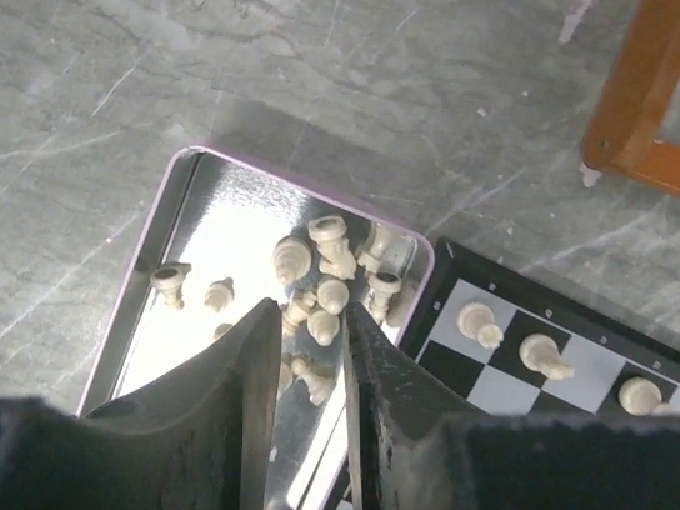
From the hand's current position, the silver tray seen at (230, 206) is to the left.
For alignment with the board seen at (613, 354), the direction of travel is right.
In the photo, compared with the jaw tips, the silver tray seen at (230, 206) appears higher.
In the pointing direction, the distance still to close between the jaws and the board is 47 millimeters.
